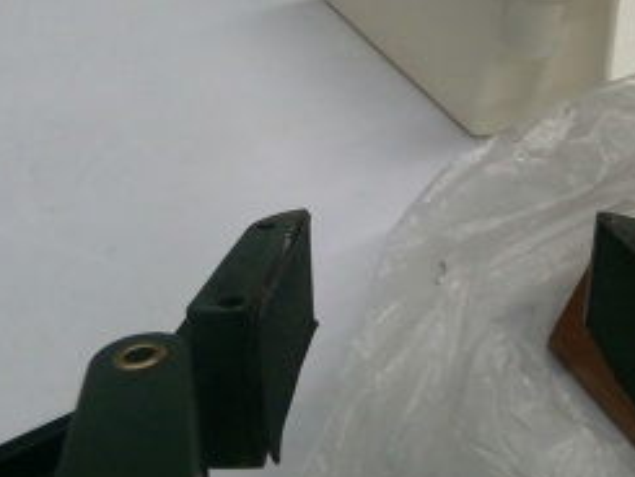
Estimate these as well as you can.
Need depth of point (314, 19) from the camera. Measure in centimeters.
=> About 30.3 centimeters from the camera.
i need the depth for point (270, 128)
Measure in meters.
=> Close to 0.247 meters.
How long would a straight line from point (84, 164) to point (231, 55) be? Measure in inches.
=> It comes to 3.6 inches.
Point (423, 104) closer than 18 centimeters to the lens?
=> no
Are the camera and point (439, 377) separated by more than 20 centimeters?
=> no
